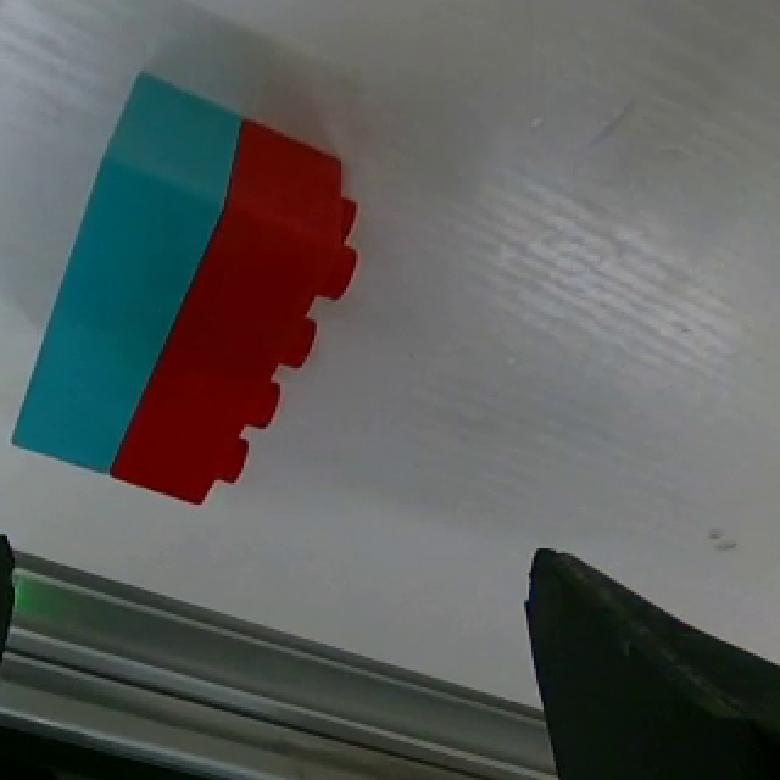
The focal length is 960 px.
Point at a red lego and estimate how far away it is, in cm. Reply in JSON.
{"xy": [279, 254], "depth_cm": 15.0}
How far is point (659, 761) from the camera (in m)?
0.093
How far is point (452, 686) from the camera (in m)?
0.284
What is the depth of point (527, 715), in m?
0.299
